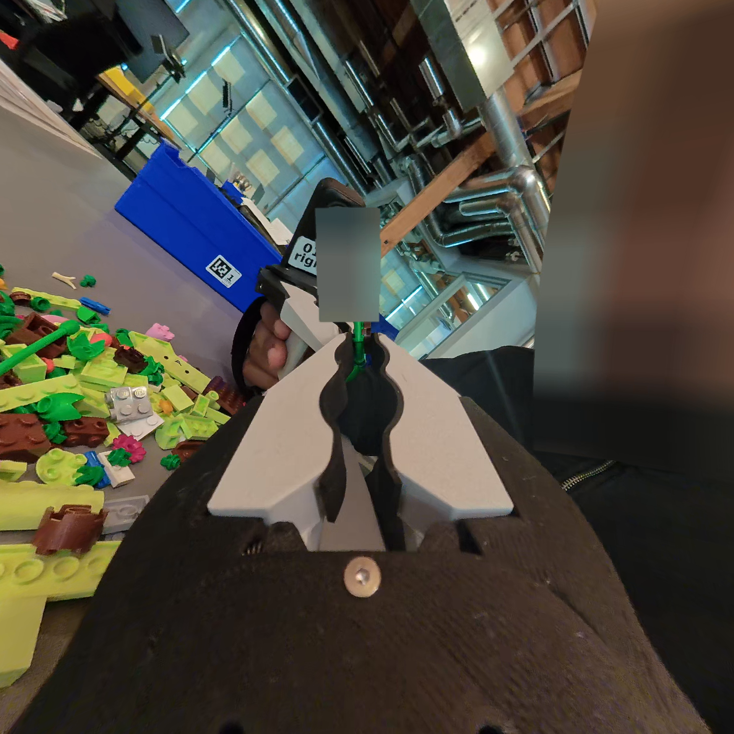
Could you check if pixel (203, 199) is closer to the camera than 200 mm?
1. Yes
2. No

2

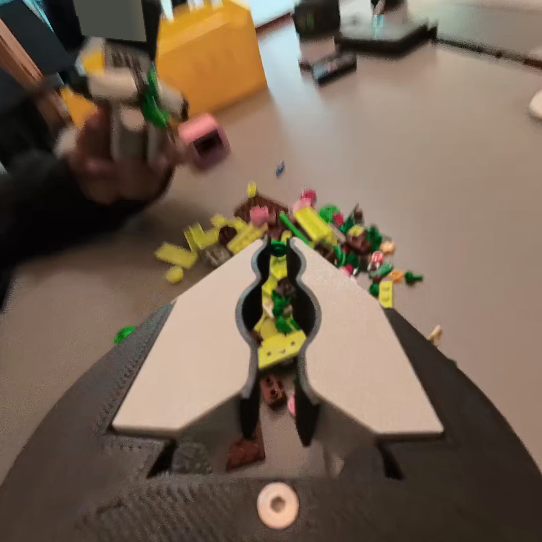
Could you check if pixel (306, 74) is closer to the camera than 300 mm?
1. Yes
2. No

2

